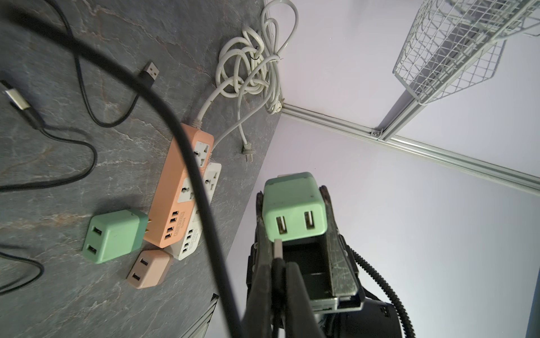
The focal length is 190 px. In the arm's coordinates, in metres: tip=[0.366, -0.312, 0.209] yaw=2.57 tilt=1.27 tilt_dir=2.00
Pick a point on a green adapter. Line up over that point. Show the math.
Green adapter: pixel (293, 203)
Spot straight below the gripper: (17, 160)
Offset right in the image ≈ 0.034 m
Offset up in the image ≈ 0.008 m (measured in the arm's xy plane; from this camera angle, the point appears below the landing spot)
Image right, in the arm's axes = (cos(yaw), sin(yaw)) = (cos(2.57), sin(2.57)) = (-0.841, 0.541)
Image up, in the arm's axes = (-sin(yaw), cos(yaw)) = (-0.541, -0.841)
Move = offset right · image right + offset up · image up = 0.034 · (-0.841, 0.541) + 0.008 · (-0.541, -0.841) = (-0.033, 0.012) m
New position = tip + move = (0.366, -0.312) + (-0.033, 0.012) = (0.333, -0.300) m
Distance to move = √((-0.033)² + 0.012²) = 0.035 m
Lined up to begin with (within 0.02 m)? 0.035 ≥ 0.02, so no
